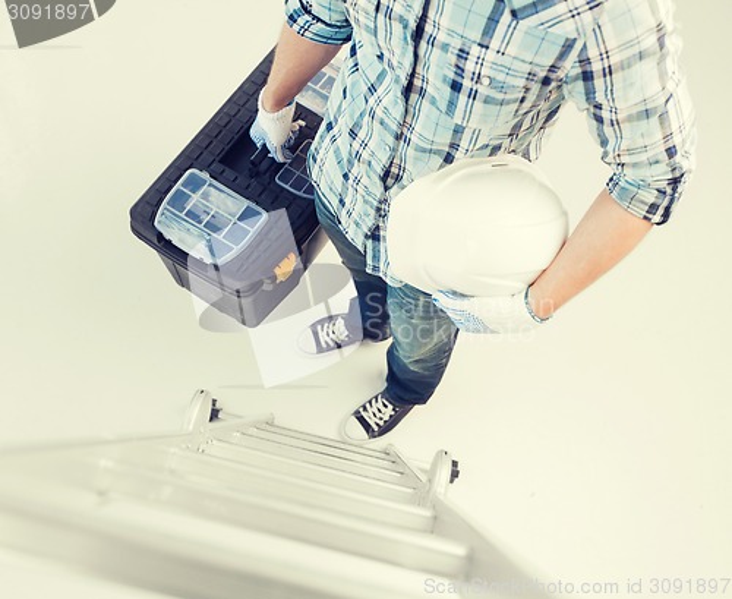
[INFO] the white work glove seen at column 489, row 312 z distance from camera (feet): 5.4
[INFO] the spot at pixel column 658, row 363 depth estimate (feet): 7.9
[INFO] 3D distance between the white hard hat seen at column 476, row 227 and the black toolbox seen at column 254, row 183 (feet): 2.0
[INFO] direct distance the spot at pixel column 559, row 237–the denim jeans seen at column 397, row 320 (feet): 1.5
